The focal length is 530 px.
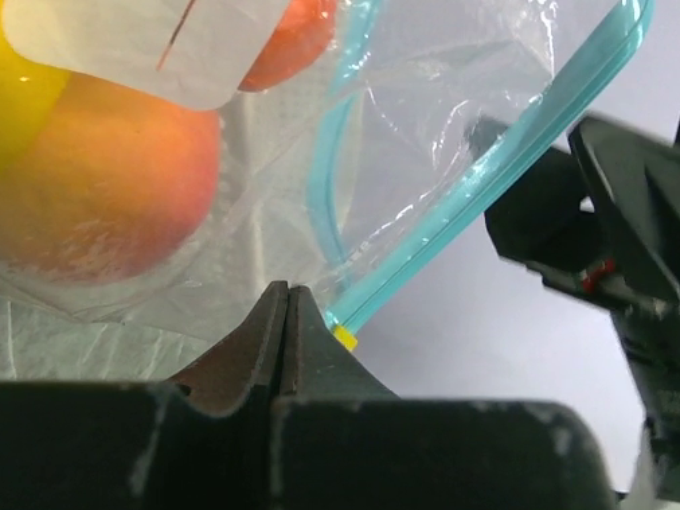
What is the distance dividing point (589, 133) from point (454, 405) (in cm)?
18.8

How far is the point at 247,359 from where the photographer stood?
0.090 metres

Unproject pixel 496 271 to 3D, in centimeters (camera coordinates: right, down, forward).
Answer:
(21.2, 2.1, 72.8)

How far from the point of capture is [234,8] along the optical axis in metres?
0.098

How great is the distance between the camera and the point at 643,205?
0.670 ft

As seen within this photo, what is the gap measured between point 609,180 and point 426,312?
57.5 centimetres

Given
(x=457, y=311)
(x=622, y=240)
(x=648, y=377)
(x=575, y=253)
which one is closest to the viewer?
(x=622, y=240)

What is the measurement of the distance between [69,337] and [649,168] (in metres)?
0.282

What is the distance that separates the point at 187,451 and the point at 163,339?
1.153 feet

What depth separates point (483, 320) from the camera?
742mm

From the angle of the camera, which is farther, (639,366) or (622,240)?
(639,366)

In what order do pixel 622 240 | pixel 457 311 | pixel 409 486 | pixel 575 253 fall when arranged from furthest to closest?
pixel 457 311 → pixel 575 253 → pixel 622 240 → pixel 409 486

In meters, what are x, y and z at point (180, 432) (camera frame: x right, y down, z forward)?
(-0.012, 0.014, 0.041)

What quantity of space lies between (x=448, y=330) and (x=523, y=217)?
497mm

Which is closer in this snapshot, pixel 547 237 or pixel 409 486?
pixel 409 486

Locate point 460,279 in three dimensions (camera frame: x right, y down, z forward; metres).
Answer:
(0.166, 0.033, 0.742)

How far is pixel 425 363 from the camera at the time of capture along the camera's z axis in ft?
2.535

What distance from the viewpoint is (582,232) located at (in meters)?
0.282

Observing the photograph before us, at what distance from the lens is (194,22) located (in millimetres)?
96

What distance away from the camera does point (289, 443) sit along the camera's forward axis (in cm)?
3.2

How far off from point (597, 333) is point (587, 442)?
0.749m

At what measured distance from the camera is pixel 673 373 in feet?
0.916

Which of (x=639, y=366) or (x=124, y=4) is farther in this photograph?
(x=639, y=366)
